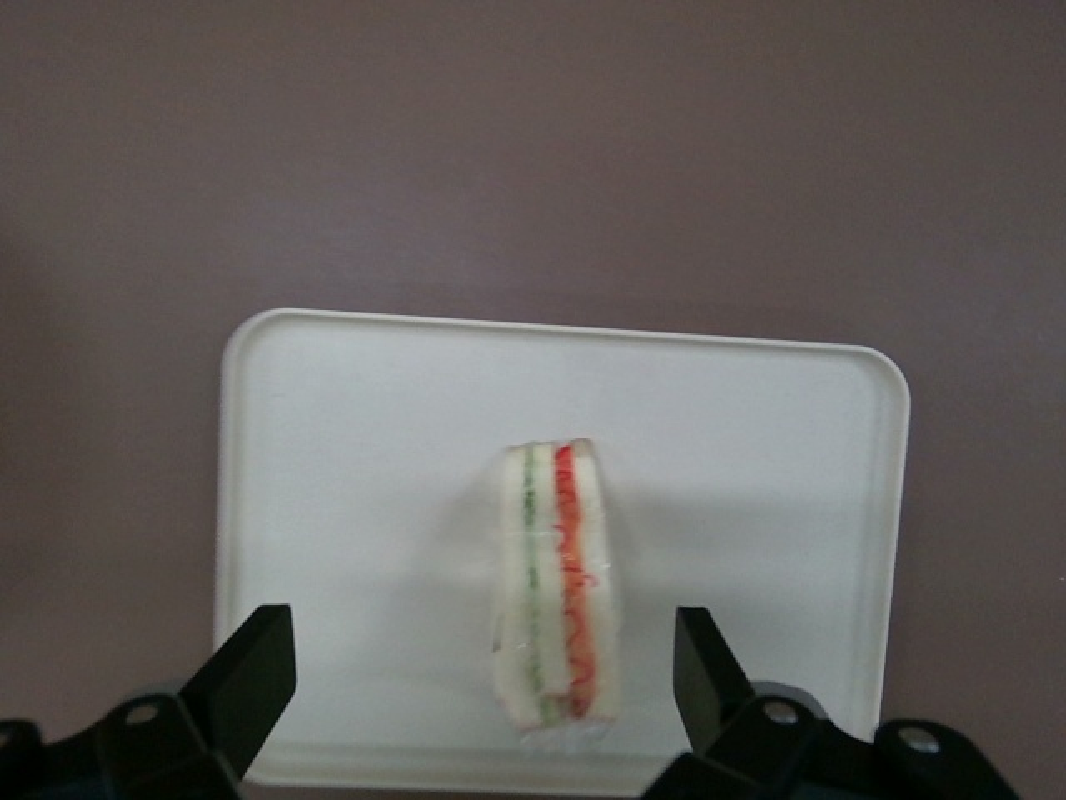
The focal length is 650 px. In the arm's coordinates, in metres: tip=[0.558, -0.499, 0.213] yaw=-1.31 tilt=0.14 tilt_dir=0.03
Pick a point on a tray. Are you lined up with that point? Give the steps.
Tray: pixel (753, 454)
Where the gripper would land: (503, 492)
Error right in the image: about 0.143 m
Error up in the image: about 0.017 m
Image right, in the arm's axes = (cos(yaw), sin(yaw)) = (cos(-1.31), sin(-1.31)) = (0.258, -0.966)
Image up, in the arm's axes = (-sin(yaw), cos(yaw)) = (0.966, 0.258)
Move = error right * image right + error up * image up = 0.143 * (0.258, -0.966) + 0.017 * (0.966, 0.258) = (0.053, -0.134) m
Goal = tip + move = (0.558, -0.499) + (0.053, -0.134) = (0.611, -0.633) m
Distance to move = sqrt(0.053^2 + (-0.134)^2) = 0.144 m
Lined up (within 0.02 m)? 0.144 >= 0.02, so no
